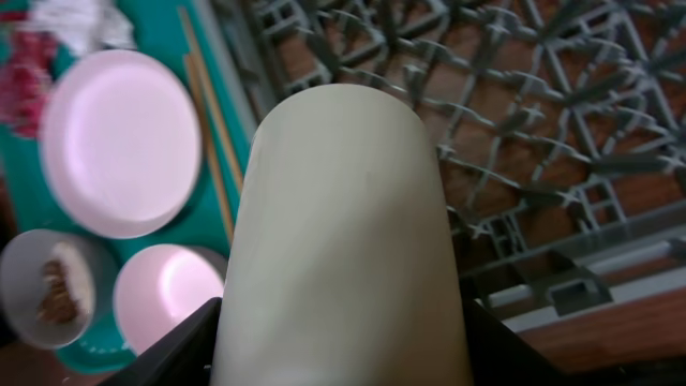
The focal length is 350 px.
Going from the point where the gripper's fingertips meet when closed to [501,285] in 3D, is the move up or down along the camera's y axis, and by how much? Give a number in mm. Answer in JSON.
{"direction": "down", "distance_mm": 32}

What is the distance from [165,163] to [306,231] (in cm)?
32.5

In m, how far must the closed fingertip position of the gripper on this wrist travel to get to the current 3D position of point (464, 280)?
0.207

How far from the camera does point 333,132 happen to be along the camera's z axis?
8.8cm

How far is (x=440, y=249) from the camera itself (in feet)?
0.274

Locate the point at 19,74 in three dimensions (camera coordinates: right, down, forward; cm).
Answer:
(-33.2, -12.2, 35.8)

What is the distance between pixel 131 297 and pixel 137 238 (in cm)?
6.4

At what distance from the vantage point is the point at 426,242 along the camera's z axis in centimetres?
8.0

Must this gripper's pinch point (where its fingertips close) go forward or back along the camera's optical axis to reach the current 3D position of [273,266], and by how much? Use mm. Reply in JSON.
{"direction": "back", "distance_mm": 21}

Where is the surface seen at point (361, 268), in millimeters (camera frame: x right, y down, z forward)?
(4, 16, 71)

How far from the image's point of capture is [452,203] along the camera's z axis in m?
0.290

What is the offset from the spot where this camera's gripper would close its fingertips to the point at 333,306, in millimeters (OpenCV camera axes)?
(-1, -13, -28)

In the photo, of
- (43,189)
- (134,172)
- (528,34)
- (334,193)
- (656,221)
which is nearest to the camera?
(334,193)

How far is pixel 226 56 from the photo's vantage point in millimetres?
225

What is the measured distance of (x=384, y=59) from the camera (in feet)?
0.965

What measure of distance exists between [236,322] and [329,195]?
3.4 cm

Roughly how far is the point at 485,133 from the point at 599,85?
0.274 ft

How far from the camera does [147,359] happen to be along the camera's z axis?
62 millimetres

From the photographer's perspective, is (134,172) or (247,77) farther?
(134,172)

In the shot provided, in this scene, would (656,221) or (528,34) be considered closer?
(656,221)

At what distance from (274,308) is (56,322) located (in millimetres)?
428

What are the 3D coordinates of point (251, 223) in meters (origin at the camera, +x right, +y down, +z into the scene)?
(-0.021, 0.008, 0.084)

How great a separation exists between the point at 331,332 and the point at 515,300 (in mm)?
192

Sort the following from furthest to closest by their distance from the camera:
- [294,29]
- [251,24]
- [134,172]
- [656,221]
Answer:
[134,172]
[294,29]
[251,24]
[656,221]

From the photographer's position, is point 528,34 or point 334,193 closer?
point 334,193

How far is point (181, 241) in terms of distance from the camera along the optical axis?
35.5cm

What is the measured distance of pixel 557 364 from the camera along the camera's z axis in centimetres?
28.0
